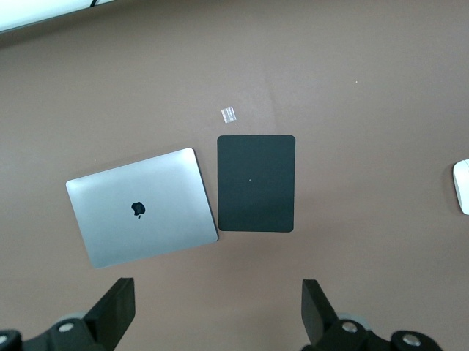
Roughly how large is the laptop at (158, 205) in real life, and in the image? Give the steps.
True size ≈ 29.6 cm
Opposite edges: (79, 228), (205, 193)
Size in pixels = √((205 - 79)² + (228 - 193)²) = 131 px
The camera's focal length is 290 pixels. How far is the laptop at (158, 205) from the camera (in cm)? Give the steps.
Distance = focal length · true size / size in pixels = 290 · 29.6 / 131 = 65.5 cm
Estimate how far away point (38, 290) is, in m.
0.675
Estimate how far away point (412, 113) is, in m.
0.557
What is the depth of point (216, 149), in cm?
59.9
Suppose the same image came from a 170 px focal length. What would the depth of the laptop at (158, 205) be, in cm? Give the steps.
Distance = focal length · true size / size in pixels = 170 · 29.6 / 131 = 38.4 cm
